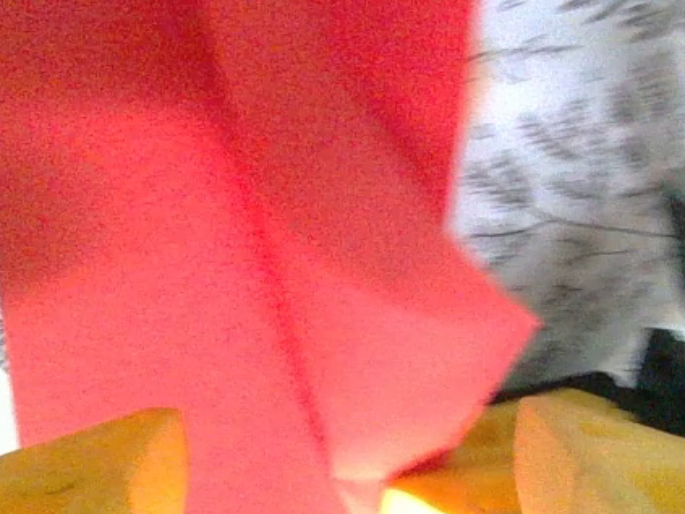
In the direction the fingers point, how far is the paper plane ahead of the jaws (millimeters)?
about 41 mm
Shift needed to aim at the paper plane, excluding any forward motion (millimeters)?
left: 25 mm, then up: 22 mm
